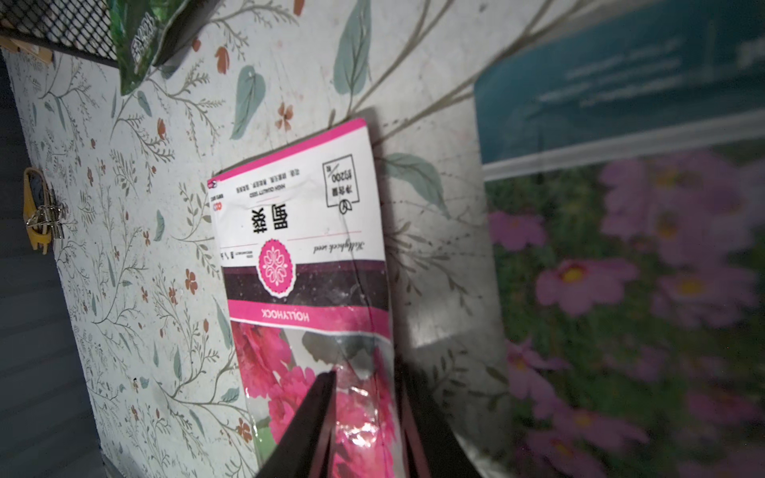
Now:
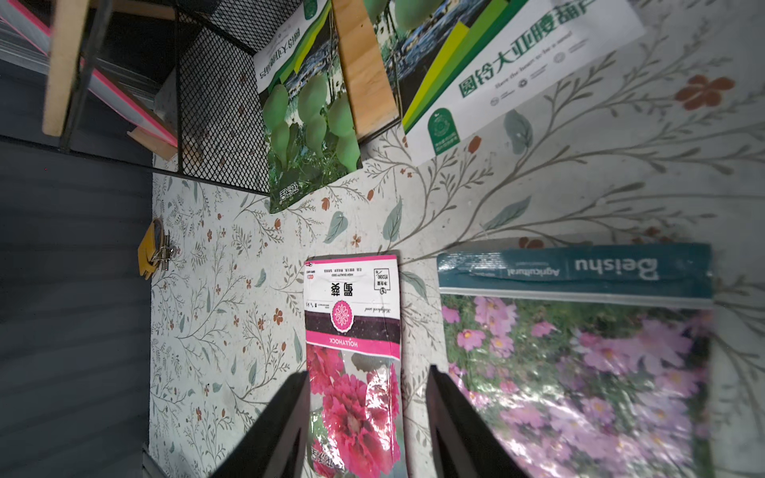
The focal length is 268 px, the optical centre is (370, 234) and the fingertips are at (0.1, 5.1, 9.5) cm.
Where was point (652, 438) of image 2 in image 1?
out of view
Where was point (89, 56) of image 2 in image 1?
out of view
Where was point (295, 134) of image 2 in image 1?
out of view
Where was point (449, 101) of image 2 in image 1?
out of view
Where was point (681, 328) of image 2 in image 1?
out of view
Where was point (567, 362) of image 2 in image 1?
out of view
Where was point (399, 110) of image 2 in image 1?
out of view
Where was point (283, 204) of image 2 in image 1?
[140, 72]
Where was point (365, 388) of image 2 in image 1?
[333, 390]
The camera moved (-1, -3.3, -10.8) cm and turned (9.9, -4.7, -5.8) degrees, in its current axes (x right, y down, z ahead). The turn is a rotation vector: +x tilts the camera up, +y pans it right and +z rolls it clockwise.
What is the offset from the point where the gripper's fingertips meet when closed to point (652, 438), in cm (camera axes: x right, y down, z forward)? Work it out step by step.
In image 1: out of view, so can't triangulate
Depth by eye ≈ 11.7 cm
Right of the camera ≈ 12.3 cm
Down from the camera ≈ 8.3 cm
From the fingertips = (right, down, depth) - fingertips = (12.3, 8.3, 11.7) - (0.1, 5.1, 9.5) = (12.2, 3.2, 2.2) cm
Would the fingertips close on that exact spot? no
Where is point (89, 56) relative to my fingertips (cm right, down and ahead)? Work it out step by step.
In image 1: out of view, so can't triangulate
Depth by eye ≈ 12.0 cm
Right of the camera ≈ -12.6 cm
Down from the camera ≈ -7.5 cm
From the fingertips = (right, down, depth) - fingertips = (-12.6, -7.5, 12.0) - (0.1, 5.1, 9.5) = (-12.7, -12.6, 2.5) cm
Would the fingertips close on that exact spot? no
